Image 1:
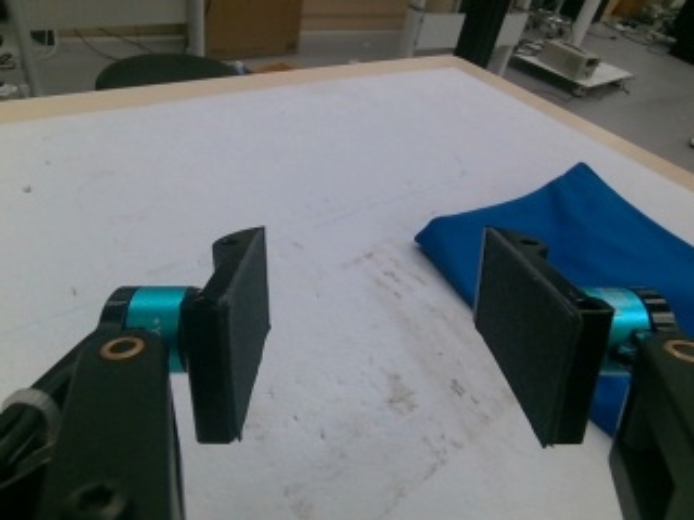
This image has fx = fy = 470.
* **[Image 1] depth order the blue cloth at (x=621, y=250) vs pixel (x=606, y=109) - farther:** Pixel (x=606, y=109).
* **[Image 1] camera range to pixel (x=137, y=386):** 61 mm.
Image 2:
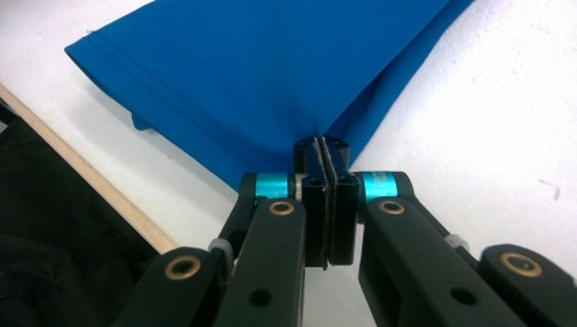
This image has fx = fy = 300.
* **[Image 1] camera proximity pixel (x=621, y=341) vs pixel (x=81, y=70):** Pixel (x=621, y=341).
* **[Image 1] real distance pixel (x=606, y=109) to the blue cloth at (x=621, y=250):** 2677 mm.
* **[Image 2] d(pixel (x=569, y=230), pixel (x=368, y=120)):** 118 mm.
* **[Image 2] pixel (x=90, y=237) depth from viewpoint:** 307 mm.
